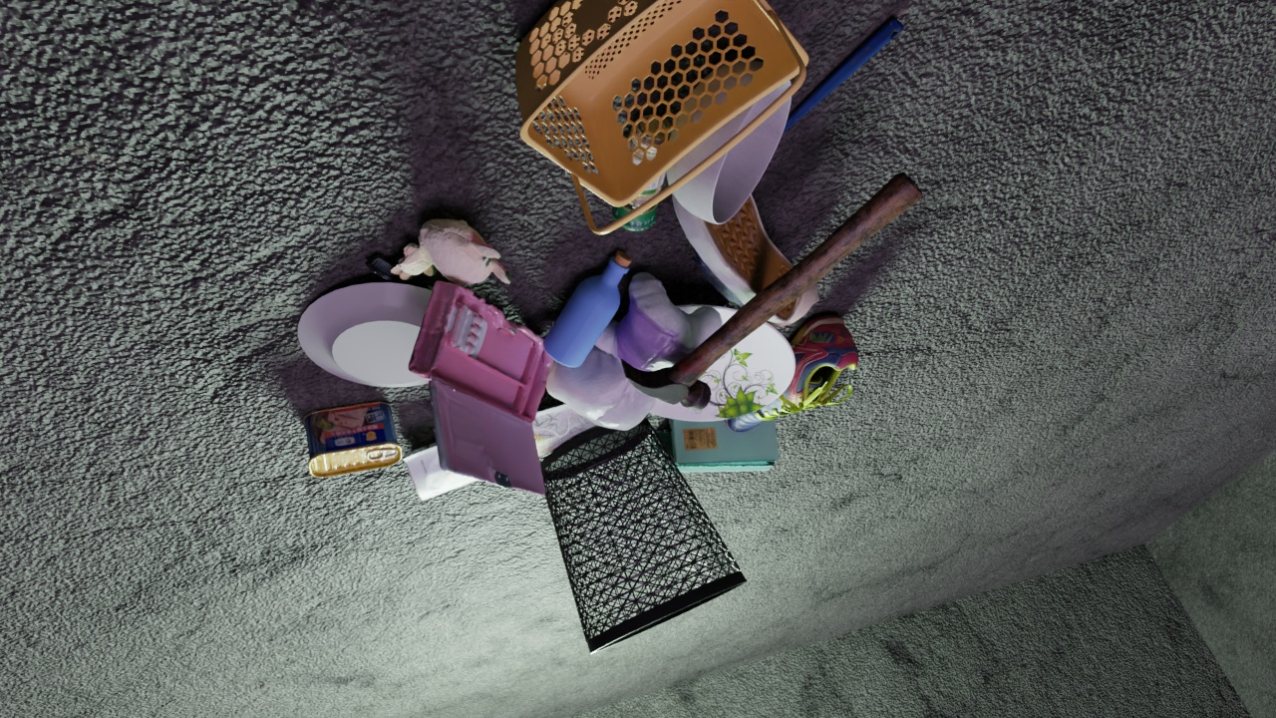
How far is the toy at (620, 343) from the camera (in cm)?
101.4
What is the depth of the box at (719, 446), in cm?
130.6
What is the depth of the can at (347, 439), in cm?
101.6
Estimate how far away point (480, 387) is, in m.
0.870
